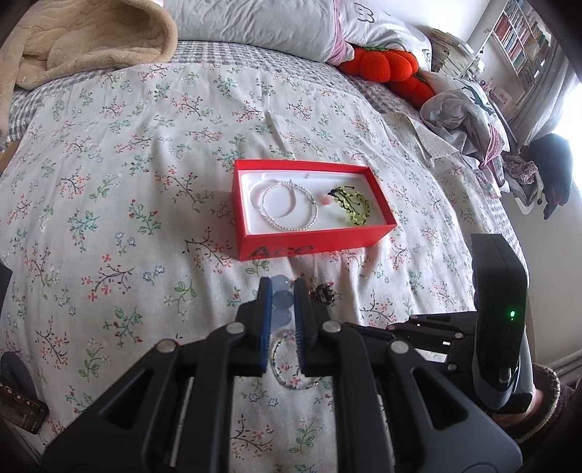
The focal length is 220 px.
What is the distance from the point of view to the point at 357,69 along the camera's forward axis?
65.3cm

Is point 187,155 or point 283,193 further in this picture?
point 187,155

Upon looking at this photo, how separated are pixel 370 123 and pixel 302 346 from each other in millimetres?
545

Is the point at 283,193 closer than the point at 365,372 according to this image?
No

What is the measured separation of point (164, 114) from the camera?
12.69 inches

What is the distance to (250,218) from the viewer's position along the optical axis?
0.220 m

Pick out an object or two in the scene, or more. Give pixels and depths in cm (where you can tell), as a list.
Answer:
- dark beaded ring [321, 293]
- clear bead bracelet [289, 211]
- red box [313, 207]: 24.7 cm
- beige blanket [83, 36]
- orange plush toy [389, 66]: 59.6 cm
- thin beaded bracelet [294, 364]

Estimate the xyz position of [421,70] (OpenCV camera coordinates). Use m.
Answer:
(0.622, -0.702, 0.652)

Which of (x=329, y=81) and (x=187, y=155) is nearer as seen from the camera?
(x=187, y=155)

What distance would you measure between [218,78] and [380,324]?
1.583 ft

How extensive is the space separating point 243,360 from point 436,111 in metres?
0.883

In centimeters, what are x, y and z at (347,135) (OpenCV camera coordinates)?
(14.3, -20.4, 44.1)

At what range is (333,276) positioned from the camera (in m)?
0.246

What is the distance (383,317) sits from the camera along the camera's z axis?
235 mm

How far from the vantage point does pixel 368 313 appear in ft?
0.777

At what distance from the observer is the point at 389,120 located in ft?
1.764

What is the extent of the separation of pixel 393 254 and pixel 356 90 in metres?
0.511

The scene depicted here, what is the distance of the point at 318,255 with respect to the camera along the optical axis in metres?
0.257
